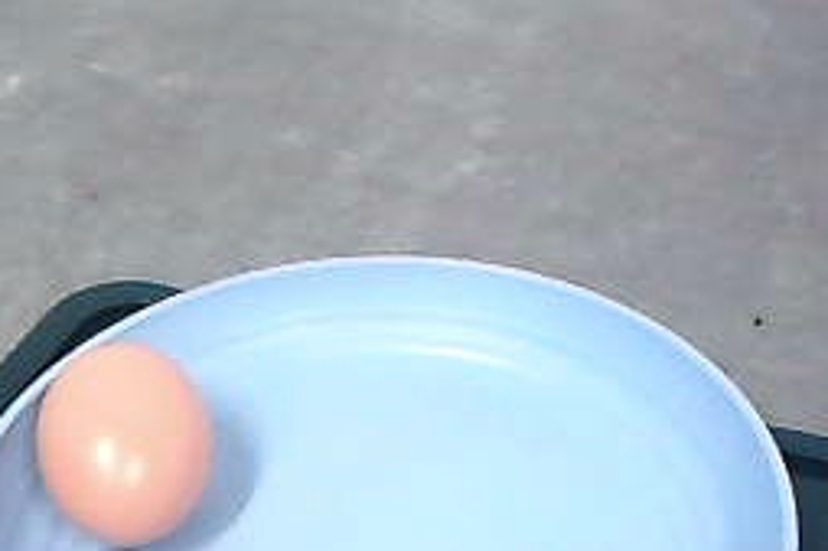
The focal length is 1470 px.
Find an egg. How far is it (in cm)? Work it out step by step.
Position in the image: (122, 438)
Opposite edges: (125, 343), (125, 546)
Size in pixels = 546 - 343 = 203 px
Actual size ~ 5.1 cm
Depth = focal length * actual size / size in pixels = 1470 * 5.1 / 203 = 36.9 cm
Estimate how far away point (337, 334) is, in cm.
42.1
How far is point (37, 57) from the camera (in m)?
0.583
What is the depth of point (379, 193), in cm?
50.8
